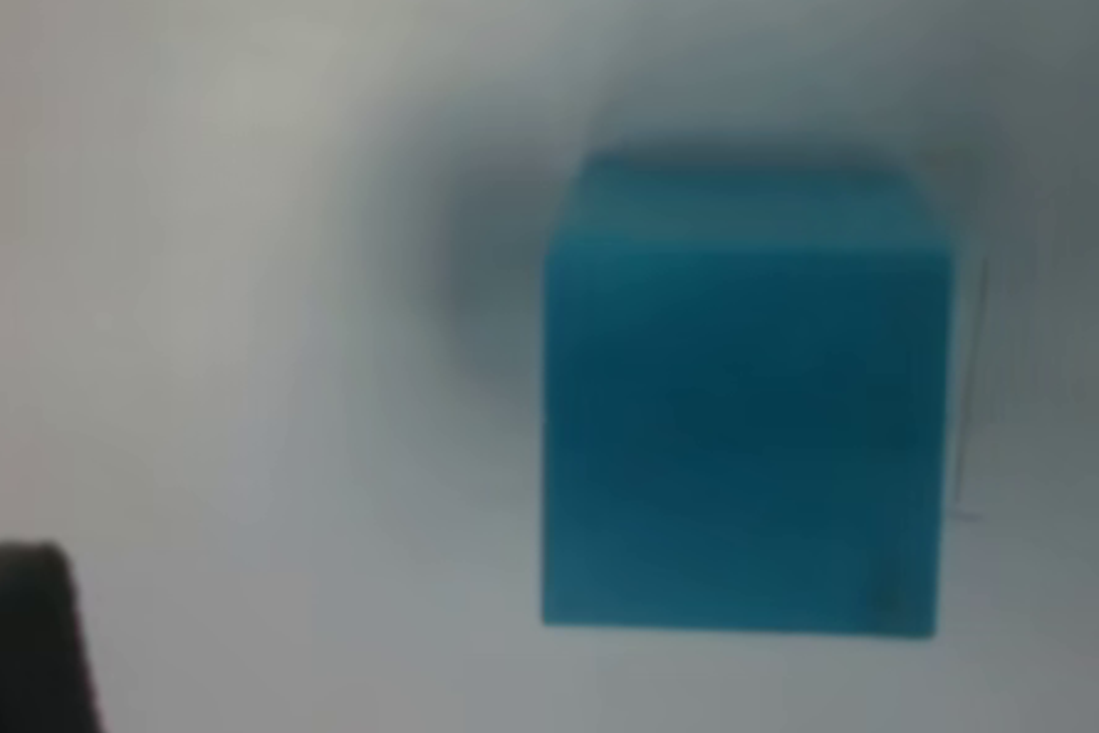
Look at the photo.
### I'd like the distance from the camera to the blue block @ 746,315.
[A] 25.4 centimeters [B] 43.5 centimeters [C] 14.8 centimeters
C

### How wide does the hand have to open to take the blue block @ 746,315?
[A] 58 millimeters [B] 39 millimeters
B

